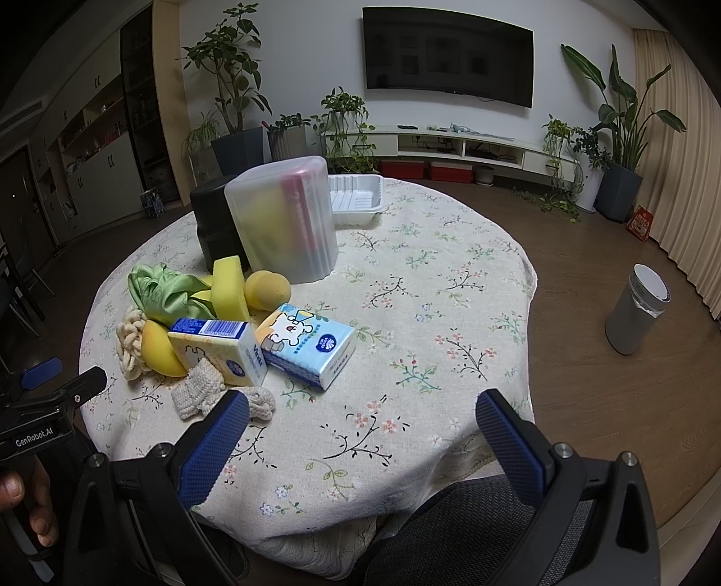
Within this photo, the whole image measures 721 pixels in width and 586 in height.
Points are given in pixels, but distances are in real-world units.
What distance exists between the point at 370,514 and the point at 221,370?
5.95 inches

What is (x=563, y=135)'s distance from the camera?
1.348 meters

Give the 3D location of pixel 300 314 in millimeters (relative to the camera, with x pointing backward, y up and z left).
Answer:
(-229, -1, 51)

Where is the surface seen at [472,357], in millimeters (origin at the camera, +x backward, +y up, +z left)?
(-217, -37, -93)

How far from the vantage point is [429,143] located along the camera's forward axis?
5.990 feet

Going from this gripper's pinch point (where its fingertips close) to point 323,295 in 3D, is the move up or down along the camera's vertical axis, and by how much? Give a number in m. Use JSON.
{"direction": "up", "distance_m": 0.056}

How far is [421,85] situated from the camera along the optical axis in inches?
59.88

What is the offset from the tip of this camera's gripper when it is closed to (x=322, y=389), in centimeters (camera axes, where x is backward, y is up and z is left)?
(-7.6, -2.2, 3.1)

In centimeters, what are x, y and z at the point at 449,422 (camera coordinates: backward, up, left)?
(-17.8, -7.7, -6.2)

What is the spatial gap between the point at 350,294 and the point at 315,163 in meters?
0.142

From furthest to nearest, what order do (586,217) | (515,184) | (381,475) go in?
(515,184) → (586,217) → (381,475)

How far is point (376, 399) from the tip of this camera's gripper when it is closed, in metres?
0.072

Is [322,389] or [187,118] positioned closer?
[322,389]

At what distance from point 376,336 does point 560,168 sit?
7.499ft

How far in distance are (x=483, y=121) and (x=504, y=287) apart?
2.184 m

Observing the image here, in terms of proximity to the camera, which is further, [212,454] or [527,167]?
[527,167]

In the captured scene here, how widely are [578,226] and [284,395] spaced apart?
212.7cm

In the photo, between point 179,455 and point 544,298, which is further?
point 544,298

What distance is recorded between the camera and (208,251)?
0.303 metres

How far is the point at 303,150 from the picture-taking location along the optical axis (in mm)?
1741

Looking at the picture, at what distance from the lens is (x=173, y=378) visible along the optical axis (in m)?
0.209

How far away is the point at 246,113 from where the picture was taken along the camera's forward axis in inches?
64.82

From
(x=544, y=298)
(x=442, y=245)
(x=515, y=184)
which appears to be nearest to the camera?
(x=442, y=245)

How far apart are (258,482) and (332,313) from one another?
6.56 inches

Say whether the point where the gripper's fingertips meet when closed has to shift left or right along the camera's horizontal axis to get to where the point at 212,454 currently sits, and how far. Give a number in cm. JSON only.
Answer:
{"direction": "left", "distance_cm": 5.0}

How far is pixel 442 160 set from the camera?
1.805 meters

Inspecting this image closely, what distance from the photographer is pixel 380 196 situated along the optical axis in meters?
0.411
